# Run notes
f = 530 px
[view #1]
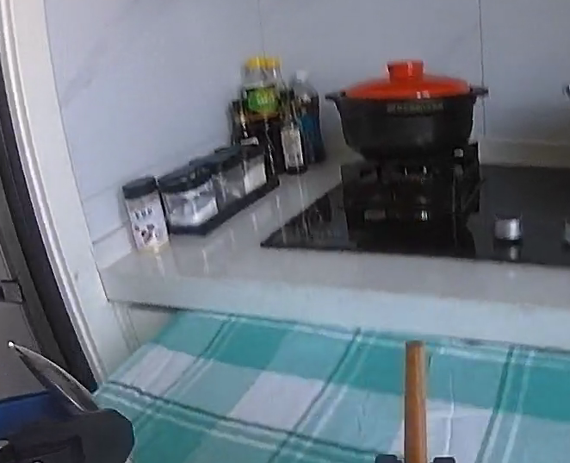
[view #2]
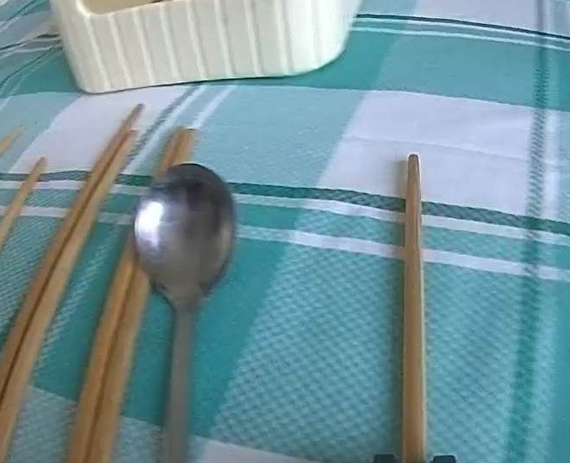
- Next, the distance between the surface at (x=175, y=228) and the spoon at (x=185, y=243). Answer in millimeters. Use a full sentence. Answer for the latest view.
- The actual distance between the surface at (x=175, y=228) and the spoon at (x=185, y=243) is close to 6 mm.
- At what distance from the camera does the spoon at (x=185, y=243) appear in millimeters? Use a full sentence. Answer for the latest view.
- From the lens, the spoon at (x=185, y=243) is about 168 mm away.
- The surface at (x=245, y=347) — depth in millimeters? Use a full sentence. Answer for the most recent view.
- The surface at (x=245, y=347) lies at roughly 152 mm from the camera.
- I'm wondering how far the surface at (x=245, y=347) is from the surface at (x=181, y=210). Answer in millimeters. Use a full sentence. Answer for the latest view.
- Between the surface at (x=181, y=210) and the surface at (x=245, y=347), the distance is 49 mm.
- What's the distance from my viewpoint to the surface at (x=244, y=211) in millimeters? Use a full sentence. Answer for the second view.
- The surface at (x=244, y=211) lies at roughly 195 mm from the camera.
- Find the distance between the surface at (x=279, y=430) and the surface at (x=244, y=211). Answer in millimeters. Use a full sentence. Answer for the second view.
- The surface at (x=279, y=430) and the surface at (x=244, y=211) sit about 87 mm from each other.
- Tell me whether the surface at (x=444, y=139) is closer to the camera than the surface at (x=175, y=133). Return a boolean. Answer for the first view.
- true
